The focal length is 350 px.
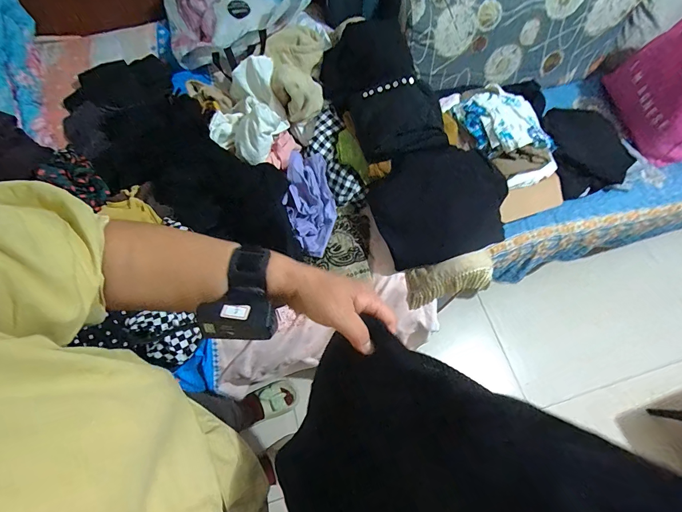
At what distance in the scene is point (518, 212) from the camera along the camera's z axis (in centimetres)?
93.3

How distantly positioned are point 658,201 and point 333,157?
0.991 m

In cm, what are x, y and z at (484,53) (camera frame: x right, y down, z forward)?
(42.2, -59.3, 102.1)

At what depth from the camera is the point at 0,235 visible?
21.8cm

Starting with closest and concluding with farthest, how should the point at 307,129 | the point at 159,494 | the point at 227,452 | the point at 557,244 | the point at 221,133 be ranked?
1. the point at 159,494
2. the point at 227,452
3. the point at 221,133
4. the point at 307,129
5. the point at 557,244

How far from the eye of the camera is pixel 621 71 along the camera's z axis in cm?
113.1

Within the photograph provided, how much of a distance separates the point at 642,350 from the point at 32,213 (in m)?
1.657

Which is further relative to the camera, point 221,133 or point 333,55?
point 333,55

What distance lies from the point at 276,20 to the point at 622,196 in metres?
1.116

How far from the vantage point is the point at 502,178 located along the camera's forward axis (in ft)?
2.527

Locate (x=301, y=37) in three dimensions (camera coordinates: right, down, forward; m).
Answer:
(-0.110, -0.603, 0.961)

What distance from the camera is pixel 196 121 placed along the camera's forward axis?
902 mm

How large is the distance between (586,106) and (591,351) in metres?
0.849

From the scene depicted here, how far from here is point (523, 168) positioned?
90.6 centimetres

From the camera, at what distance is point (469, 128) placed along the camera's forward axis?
930 mm

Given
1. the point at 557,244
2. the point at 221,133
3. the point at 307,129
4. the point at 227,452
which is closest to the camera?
the point at 227,452

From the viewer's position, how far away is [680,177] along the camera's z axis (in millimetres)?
1074

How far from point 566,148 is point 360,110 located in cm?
68.4

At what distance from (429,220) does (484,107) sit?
41.5 centimetres

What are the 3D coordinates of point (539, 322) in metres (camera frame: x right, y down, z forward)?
(0.729, 0.243, 1.279)

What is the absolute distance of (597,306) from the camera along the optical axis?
1.257 m

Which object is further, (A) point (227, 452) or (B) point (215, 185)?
(B) point (215, 185)
